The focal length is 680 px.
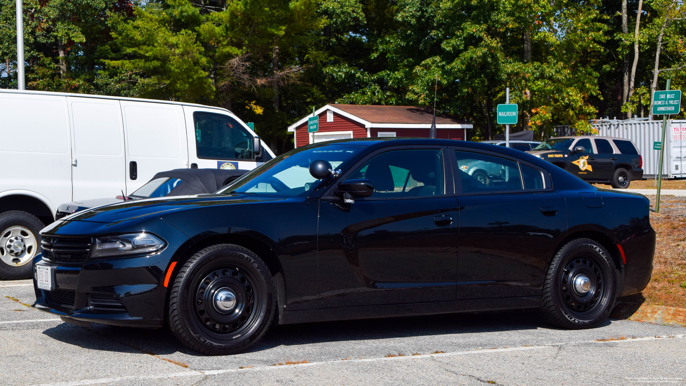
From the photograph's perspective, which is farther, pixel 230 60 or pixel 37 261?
pixel 230 60

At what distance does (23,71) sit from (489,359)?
16.0m

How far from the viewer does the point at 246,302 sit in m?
4.66

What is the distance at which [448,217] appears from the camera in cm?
523

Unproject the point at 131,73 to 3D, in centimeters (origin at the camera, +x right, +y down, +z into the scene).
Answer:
(-1038, -588, 3338)

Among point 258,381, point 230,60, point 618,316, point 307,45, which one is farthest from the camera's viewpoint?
point 307,45

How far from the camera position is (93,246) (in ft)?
14.6

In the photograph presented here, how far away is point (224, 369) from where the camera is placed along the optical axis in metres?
4.27

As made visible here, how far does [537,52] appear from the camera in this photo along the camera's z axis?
3694 cm

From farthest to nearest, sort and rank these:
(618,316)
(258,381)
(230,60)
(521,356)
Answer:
(230,60) → (618,316) → (521,356) → (258,381)

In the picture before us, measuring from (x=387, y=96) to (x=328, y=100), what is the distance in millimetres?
4303

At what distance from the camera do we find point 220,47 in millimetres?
32062

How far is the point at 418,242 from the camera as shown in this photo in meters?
5.10

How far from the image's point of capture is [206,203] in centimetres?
474

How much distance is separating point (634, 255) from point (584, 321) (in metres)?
0.79

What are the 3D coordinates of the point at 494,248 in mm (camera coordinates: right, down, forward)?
(1200, 440, 5359)

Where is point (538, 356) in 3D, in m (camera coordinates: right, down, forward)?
(1.39, 1.16, 4.81)

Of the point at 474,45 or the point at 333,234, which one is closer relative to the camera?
the point at 333,234

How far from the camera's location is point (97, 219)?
4625 millimetres

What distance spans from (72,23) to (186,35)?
8323mm

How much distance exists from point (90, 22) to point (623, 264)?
36353mm

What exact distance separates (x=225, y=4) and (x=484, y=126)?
56.2ft
